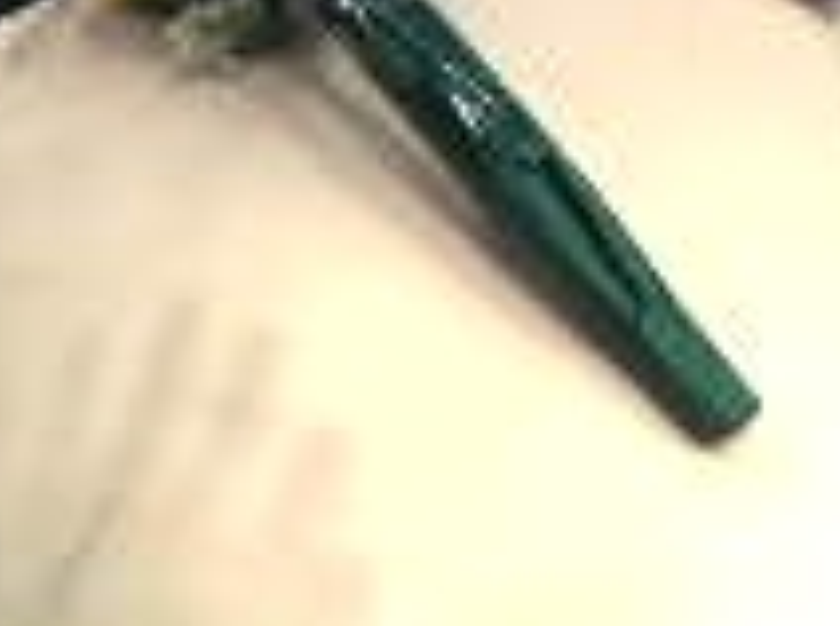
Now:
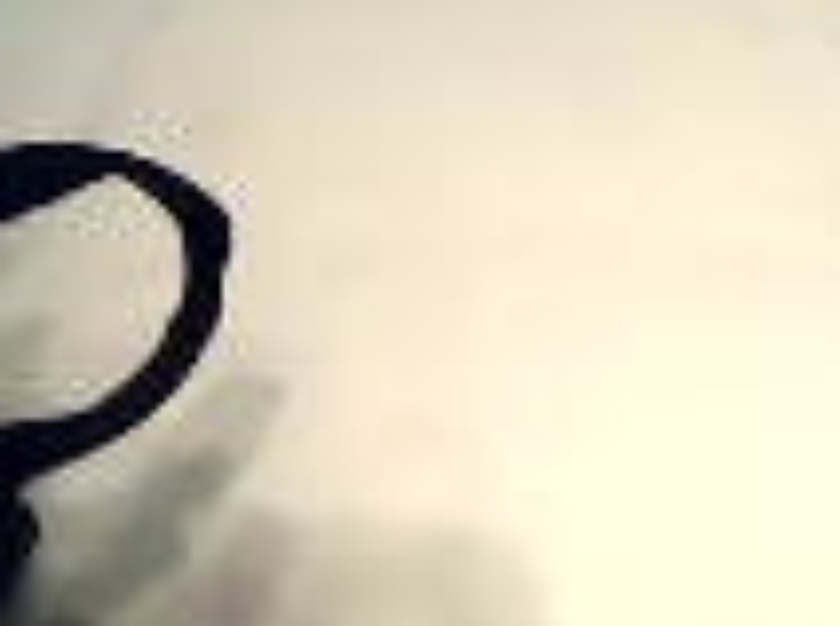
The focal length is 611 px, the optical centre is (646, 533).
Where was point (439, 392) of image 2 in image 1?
[762, 307]
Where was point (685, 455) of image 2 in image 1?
[810, 346]
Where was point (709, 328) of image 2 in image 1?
[823, 319]
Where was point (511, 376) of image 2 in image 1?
[777, 310]
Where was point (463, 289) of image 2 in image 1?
[770, 285]
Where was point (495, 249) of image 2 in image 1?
[778, 277]
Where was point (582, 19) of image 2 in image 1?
[814, 201]
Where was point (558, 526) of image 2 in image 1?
[780, 347]
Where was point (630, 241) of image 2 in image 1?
[810, 288]
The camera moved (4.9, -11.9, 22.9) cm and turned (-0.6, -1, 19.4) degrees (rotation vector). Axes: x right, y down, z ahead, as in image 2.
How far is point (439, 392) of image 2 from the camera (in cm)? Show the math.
Same point in image 1: (762, 307)
Lens distortion: too large to triangulate
Depth by eye ≈ 7.6 cm
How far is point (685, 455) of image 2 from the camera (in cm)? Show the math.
Same point in image 1: (810, 346)
Lens distortion: too large to triangulate
Depth by eye ≈ 8.6 cm
